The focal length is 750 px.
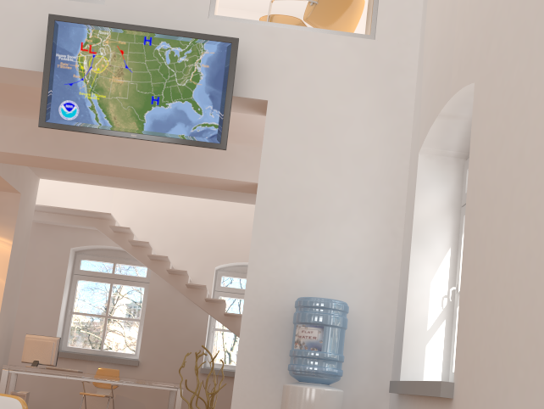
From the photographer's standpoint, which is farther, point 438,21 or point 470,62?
point 438,21

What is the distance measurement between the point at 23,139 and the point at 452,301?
16.8 feet

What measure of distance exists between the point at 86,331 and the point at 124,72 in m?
8.99

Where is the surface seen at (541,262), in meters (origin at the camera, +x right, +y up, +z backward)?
(1.02, -0.22, -2.83)

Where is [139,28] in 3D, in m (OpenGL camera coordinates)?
(-0.96, 1.28, -5.57)

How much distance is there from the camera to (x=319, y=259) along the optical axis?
5513mm

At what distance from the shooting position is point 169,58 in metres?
5.59

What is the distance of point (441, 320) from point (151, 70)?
9.03 feet

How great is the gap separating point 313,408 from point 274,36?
2.84 metres

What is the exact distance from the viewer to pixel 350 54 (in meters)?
5.89

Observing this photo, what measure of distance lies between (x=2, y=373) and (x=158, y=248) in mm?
3452

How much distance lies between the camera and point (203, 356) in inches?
456

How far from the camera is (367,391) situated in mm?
5307

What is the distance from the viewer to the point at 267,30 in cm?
591

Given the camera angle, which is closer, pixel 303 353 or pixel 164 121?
pixel 303 353

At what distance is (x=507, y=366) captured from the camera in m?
3.03

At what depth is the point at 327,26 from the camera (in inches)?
235

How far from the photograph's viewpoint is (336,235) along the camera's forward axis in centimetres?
556

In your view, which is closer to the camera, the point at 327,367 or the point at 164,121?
the point at 327,367

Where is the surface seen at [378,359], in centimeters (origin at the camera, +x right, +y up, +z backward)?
(77, -112, -536)

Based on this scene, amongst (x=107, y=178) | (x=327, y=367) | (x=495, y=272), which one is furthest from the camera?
(x=107, y=178)

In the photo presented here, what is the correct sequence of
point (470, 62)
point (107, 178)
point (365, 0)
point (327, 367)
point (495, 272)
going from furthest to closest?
point (107, 178) → point (365, 0) → point (327, 367) → point (470, 62) → point (495, 272)

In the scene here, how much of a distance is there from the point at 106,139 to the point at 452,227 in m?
4.31
